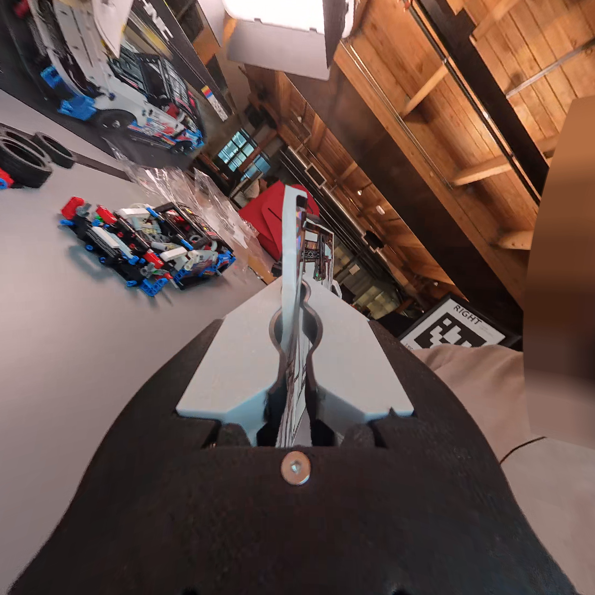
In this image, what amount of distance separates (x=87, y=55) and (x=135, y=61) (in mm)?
70

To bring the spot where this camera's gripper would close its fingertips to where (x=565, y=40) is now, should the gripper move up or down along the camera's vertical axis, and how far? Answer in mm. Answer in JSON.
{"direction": "up", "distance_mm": 1997}

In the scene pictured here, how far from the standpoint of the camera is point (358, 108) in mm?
3613

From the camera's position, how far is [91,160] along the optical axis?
416 millimetres

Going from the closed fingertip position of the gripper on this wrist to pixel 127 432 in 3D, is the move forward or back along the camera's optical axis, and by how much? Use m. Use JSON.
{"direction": "back", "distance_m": 0.093}

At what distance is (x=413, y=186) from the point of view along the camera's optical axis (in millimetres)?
3856

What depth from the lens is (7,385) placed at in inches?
4.81

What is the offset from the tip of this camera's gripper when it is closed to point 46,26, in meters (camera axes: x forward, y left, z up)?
(0.179, 0.333, 0.346)

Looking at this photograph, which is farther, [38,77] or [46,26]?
[38,77]

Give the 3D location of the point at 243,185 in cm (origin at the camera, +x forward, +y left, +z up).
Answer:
(283.5, 61.8, 126.9)

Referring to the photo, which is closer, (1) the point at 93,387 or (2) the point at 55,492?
(2) the point at 55,492

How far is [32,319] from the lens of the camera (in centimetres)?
15.4

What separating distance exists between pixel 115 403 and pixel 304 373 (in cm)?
12.2

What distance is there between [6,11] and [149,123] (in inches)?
8.29

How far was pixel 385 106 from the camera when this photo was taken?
11.770 feet

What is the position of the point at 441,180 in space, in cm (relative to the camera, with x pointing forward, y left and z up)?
(386.2, -222.2, 181.0)

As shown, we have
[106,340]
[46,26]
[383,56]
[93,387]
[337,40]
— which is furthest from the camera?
[383,56]

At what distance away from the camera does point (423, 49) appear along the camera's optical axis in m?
2.89

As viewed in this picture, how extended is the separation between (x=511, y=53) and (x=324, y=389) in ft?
12.21

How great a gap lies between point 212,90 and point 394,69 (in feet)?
13.74

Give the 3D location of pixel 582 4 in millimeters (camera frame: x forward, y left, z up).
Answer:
(1757, -2008, 2061)

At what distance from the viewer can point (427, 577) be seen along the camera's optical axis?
3.8 centimetres

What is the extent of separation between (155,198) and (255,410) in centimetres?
55.0

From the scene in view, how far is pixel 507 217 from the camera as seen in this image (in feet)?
12.45

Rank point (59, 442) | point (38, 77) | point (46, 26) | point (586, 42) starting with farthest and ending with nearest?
point (586, 42) > point (38, 77) > point (46, 26) > point (59, 442)

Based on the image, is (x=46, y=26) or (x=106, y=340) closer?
(x=106, y=340)

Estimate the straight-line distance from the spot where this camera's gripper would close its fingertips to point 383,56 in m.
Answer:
4.76
